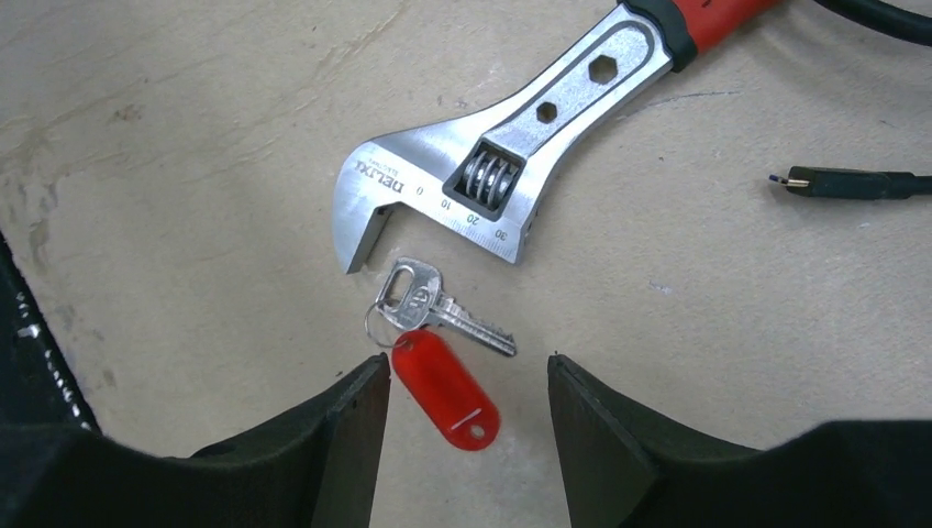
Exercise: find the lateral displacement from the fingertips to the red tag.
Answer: left by 0.4 centimetres
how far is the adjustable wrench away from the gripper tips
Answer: 5.9 centimetres
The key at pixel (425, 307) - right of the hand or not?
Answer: no
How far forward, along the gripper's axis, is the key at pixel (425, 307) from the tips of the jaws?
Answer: 2.5 centimetres
